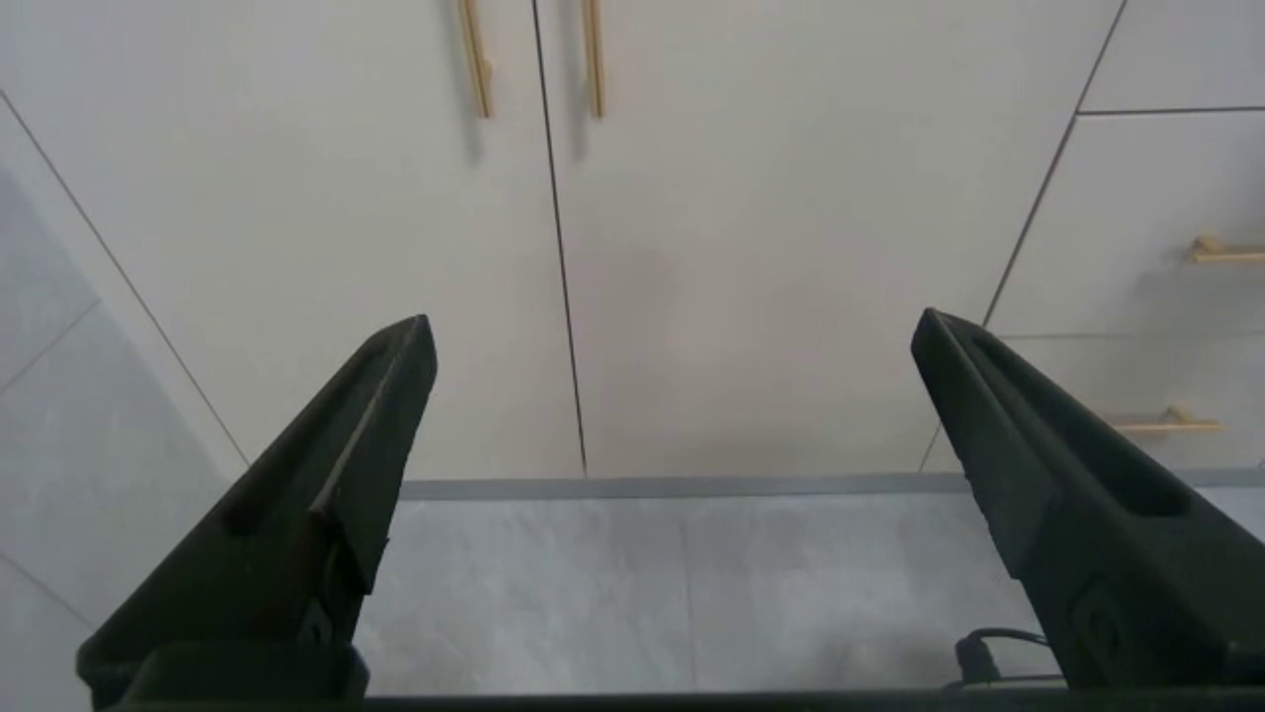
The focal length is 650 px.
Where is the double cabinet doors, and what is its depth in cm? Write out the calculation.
Position in the image: (574, 236)
Opposite edges: (101, 239), (1016, 239)
Size in pixels = 1016 - 101 = 915 px
Actual size ≈ 81.0 cm
Distance from the camera = focal length * actual size / size in pixels = 650 * 81.0 / 915 = 57.5 cm
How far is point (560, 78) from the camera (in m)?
0.473
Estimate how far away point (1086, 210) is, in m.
0.546
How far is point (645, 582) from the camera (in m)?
0.803
